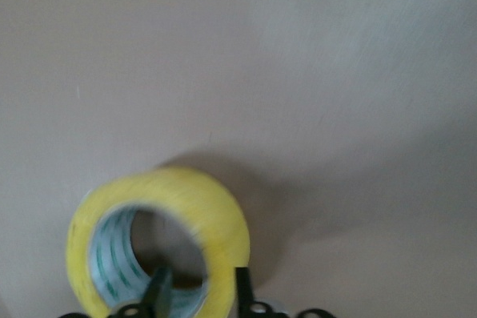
Quick sanity check: is the tape located at x=106, y=275 closer than 40 mm to the end effector tips? -> no
